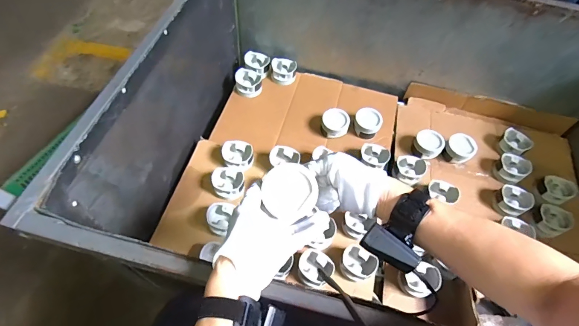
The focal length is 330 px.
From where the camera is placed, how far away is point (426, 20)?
2.772ft

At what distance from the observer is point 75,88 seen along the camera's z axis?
1.425 meters

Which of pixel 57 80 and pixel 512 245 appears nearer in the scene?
pixel 512 245

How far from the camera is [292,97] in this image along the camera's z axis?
101.0cm

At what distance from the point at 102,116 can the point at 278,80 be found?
0.574 metres

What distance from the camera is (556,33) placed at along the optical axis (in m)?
0.784

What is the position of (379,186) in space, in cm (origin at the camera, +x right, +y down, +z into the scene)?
(11.7, 3.1, 43.1)

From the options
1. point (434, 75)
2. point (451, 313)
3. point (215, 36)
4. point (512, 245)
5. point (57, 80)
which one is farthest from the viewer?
point (57, 80)

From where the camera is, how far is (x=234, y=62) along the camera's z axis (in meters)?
1.040

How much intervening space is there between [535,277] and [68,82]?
1.672 meters

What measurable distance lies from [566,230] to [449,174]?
27.9 centimetres

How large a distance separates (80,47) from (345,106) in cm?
124.1

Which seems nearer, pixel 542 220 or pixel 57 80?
pixel 542 220

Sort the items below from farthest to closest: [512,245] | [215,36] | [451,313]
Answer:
[215,36] → [451,313] → [512,245]

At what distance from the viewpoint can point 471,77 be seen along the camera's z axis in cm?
94.2

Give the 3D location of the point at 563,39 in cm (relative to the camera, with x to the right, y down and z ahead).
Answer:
(65.2, -29.4, 79.0)

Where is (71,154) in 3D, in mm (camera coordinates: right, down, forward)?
(-314, -12, 482)

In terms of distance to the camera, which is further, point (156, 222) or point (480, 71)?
point (480, 71)

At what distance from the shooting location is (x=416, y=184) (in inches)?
33.66

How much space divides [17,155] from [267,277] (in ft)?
4.389

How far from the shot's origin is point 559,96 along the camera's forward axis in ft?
2.983

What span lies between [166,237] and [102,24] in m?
1.258

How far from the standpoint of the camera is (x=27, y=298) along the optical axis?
3.208 feet
